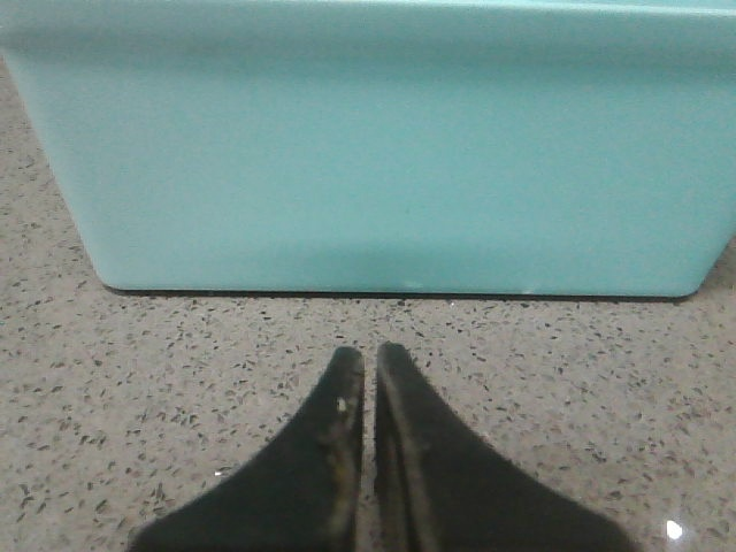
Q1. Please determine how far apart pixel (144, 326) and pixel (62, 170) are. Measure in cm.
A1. about 5.6 cm

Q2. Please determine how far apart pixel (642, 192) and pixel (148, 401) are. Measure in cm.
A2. about 16.0 cm

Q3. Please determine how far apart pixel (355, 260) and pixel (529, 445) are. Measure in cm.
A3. about 7.8 cm

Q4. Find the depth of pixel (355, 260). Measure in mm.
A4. about 191 mm

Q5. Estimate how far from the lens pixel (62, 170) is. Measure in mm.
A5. about 169 mm

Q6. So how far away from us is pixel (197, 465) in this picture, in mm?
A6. about 151 mm

